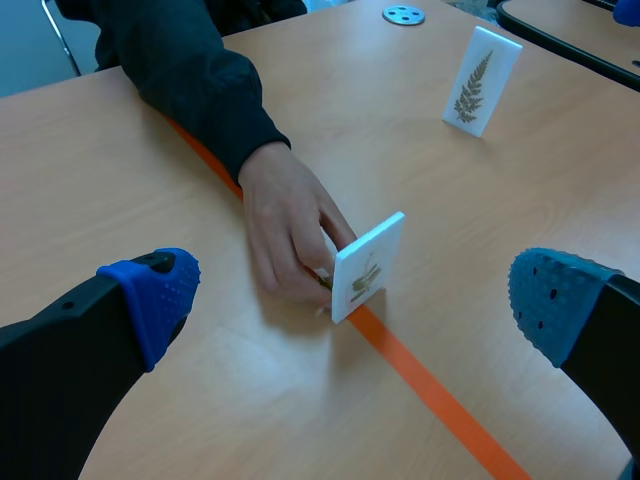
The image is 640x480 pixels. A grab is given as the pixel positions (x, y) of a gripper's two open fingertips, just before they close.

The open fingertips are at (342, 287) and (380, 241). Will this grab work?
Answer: No

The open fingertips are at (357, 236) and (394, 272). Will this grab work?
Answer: Yes

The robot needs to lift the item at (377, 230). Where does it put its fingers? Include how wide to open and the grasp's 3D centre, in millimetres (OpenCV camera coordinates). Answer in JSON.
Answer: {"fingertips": [[322, 294], [402, 228]], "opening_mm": 88, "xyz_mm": [31, 8, 289]}

